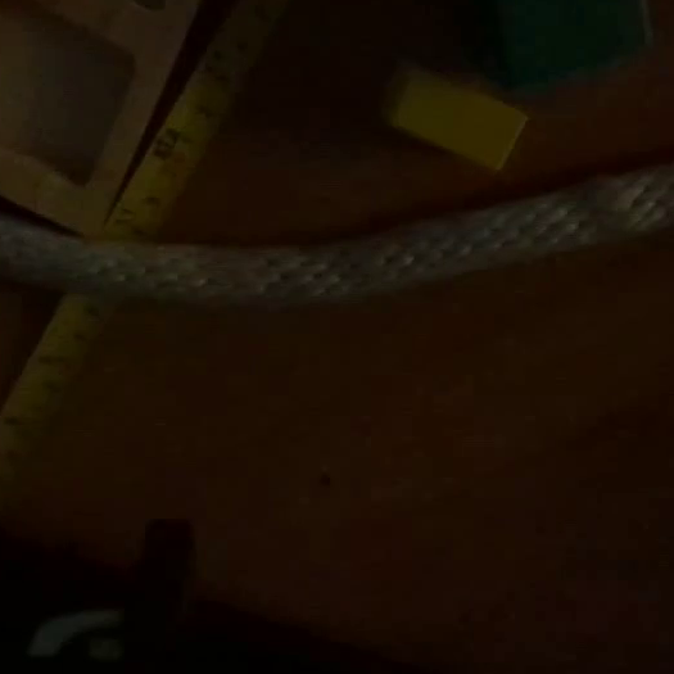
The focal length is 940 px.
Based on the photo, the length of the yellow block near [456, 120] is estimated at 3.6 cm.
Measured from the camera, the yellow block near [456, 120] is 24.3 cm away.
